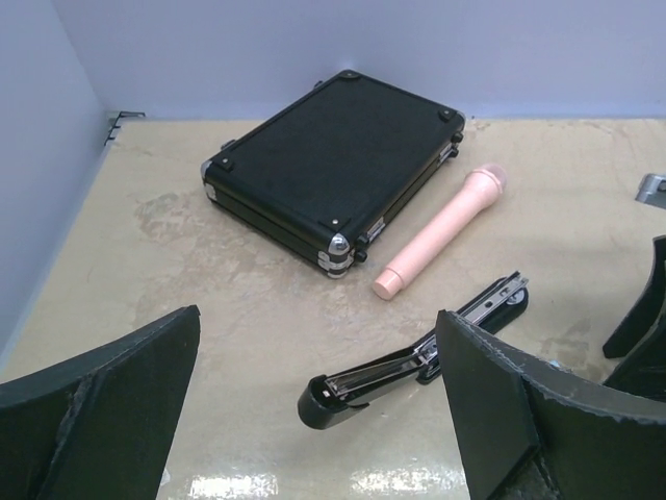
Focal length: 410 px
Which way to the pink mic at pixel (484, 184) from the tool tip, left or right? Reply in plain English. Compared with the jaws, the pink mic at pixel (484, 184) is off to the right.
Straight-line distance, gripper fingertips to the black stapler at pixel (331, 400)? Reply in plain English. The distance from the fingertips to the black stapler at pixel (331, 400) is 12.9 cm.
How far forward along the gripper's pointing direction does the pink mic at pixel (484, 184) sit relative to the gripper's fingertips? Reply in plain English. Moving straight along its axis, the tool tip reaches the level of the pink mic at pixel (484, 184) after 30.0 cm.
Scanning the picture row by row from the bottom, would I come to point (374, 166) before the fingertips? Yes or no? No.
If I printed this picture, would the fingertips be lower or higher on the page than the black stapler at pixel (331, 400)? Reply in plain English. In the picture, the fingertips appear higher than the black stapler at pixel (331, 400).
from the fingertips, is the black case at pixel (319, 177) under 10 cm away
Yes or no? no
